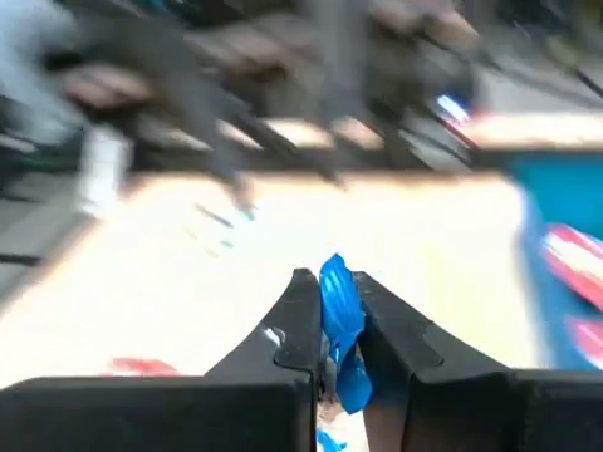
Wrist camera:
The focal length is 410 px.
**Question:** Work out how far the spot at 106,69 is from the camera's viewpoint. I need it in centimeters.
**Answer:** Approximately 16.2 centimeters

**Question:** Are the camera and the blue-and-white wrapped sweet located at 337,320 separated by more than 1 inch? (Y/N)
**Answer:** Y

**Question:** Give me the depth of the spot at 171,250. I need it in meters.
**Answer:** Approximately 0.438 meters

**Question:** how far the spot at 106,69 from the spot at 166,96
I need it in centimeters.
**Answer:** Approximately 2.7 centimeters

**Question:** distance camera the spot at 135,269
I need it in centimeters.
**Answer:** Approximately 41.7 centimeters

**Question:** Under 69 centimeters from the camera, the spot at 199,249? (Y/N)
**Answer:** Y

